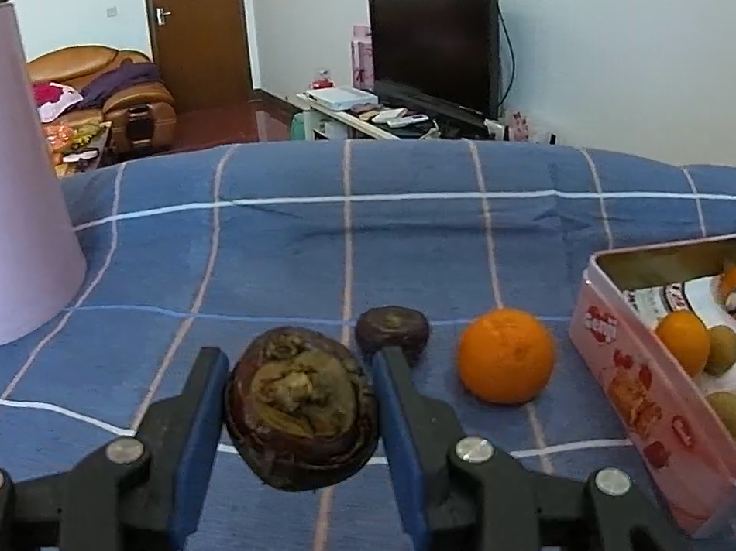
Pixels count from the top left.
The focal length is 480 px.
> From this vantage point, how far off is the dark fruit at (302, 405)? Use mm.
100 millimetres
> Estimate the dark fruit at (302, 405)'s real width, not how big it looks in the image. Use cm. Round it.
3 centimetres
